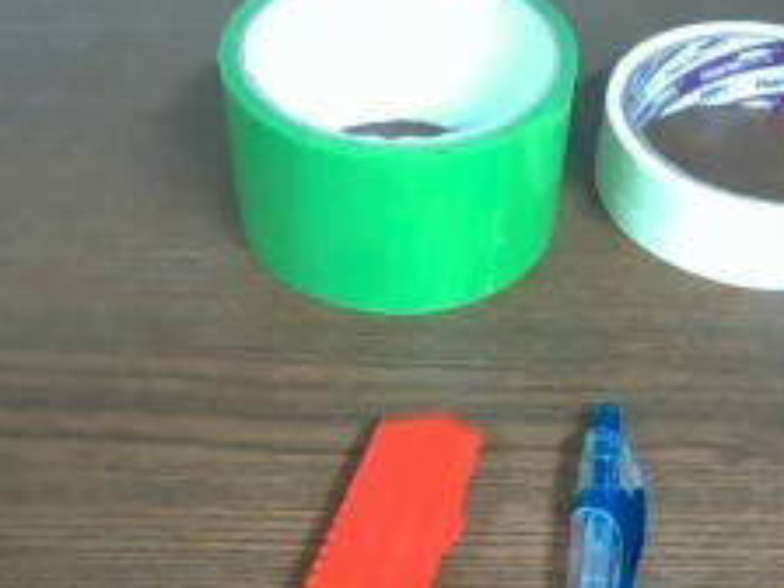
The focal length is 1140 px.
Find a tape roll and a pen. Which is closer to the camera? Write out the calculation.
Tape roll: pixel (397, 64), depth ~ 32.9 cm
Pen: pixel (607, 498), depth ~ 24.9 cm
Comparison: 24.9 < 32.9
Closer to the camera: pen
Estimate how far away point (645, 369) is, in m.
0.286
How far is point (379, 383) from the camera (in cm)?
28.0
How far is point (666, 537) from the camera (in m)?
0.254
